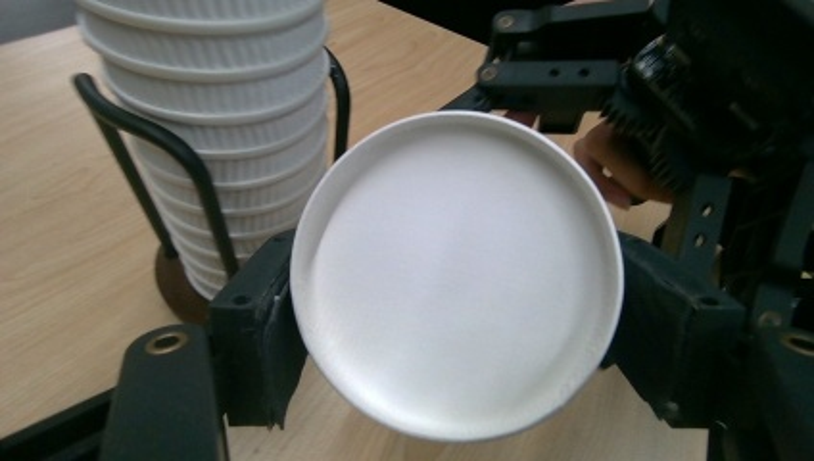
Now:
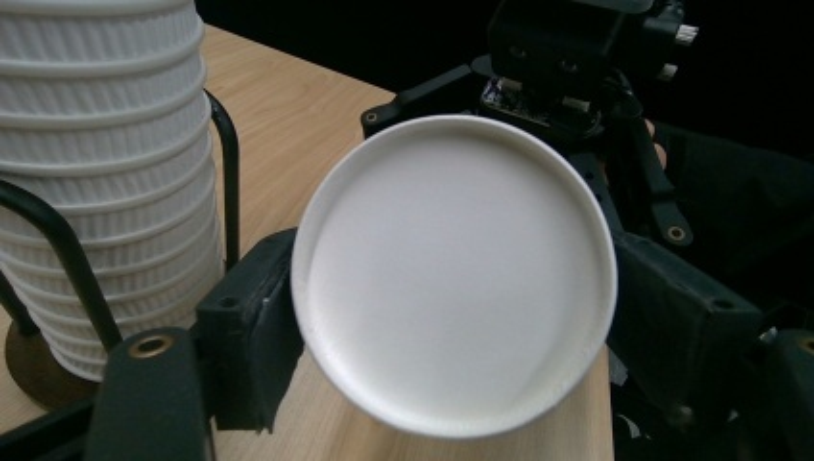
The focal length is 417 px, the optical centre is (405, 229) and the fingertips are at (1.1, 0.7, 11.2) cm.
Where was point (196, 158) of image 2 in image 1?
[313, 113]
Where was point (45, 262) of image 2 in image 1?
[187, 199]
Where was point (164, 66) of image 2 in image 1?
[292, 24]
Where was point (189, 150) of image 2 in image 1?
[307, 106]
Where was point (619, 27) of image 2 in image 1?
out of view
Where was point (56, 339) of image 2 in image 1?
[191, 264]
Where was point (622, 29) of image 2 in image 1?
out of view
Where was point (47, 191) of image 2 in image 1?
[192, 137]
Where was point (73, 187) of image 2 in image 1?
[212, 135]
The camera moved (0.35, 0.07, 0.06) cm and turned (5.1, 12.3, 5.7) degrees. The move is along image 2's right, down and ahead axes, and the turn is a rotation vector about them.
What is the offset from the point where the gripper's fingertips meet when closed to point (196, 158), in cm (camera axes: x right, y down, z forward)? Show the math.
Match in image 1: (313, 113)
Lens distortion: small
Corrected for the turn = (313, 113) rotated by (-5.1, -12.3, -5.7) degrees = (206, 160)
Disparity in x = 206 − 196 = 10 px
Pixels from centre = 206 − 405 = -199 px
Depth = (focal length × move right − pixels from centre × move ahead) ÷ disparity = (417 × 0.35 − (-199) × 0.06) ÷ 10 = (145.95 − (-11.94)) ÷ 10 = 157.89 ÷ 10 = 15.8 cm
Right of the camera = (x − centre x) × depth ÷ focal length = (196 − 405) × 15.8 ÷ 417 = -7.9 cm
Down from the camera = (y − centre y) × depth ÷ focal length = (158 − 229) × 15.8 ÷ 417 = -2.7 cm
From the fingertips = (right, down, depth) − fingertips = (-7.9, -2.7, 15.8) − (1.1, 0.7, 11.2) = (-9.0, -3.4, 4.6) cm
Between the fingers? no
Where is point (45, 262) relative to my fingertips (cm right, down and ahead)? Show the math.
Match in image 1: (187, 199)
Lens distortion: small, but there's too little parallax to triangulate reliably
Estimated depth ≈ 13.8 cm
Right of the camera ≈ -12.1 cm
Down from the camera ≈ 1.1 cm
From the fingertips = (right, down, depth) − fingertips = (-12.1, 1.1, 13.8) − (1.1, 0.7, 11.2) = (-13.2, 0.4, 2.6) cm
Between the fingers? no
